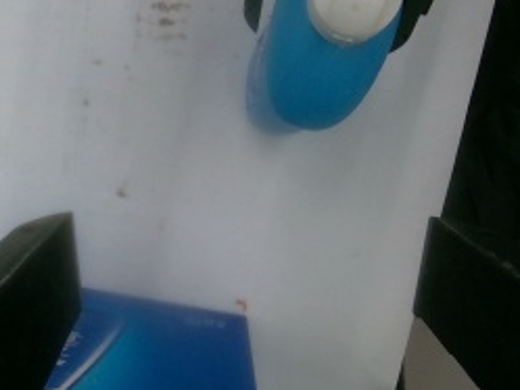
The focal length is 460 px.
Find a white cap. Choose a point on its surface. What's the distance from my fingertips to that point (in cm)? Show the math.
Where the fingertips would meet: at (241, 255), depth ≈ 11.4 cm
White cap: at (353, 1), depth ≈ 15.7 cm
Ahead = object depth - fingertip depth = 15.7 - 11.4 = 4.3 cm
Right of the fingertips ≈ 4.3 cm
Down from the fingertips ≈ -8.6 cm
Distance = √(ahead² + right² + down²) = √(4.3² + 4.3² + (-8.6)²) = 10.5 cm
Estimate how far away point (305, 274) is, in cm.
37.7
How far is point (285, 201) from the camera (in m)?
0.37
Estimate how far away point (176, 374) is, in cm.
27.1
